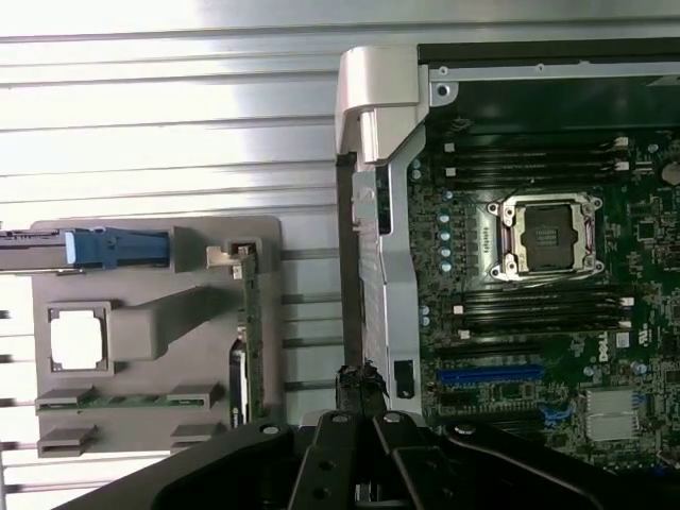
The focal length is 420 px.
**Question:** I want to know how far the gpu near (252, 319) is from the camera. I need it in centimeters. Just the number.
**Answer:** 31.1

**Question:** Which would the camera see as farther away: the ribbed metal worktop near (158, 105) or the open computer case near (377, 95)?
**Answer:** ribbed metal worktop

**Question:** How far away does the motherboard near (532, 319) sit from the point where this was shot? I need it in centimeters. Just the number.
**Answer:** 36.4

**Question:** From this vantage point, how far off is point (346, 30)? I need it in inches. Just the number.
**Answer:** 14.5

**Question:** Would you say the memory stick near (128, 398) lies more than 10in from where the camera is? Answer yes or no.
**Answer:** Yes

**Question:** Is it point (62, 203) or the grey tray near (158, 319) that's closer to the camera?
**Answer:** grey tray near (158, 319)

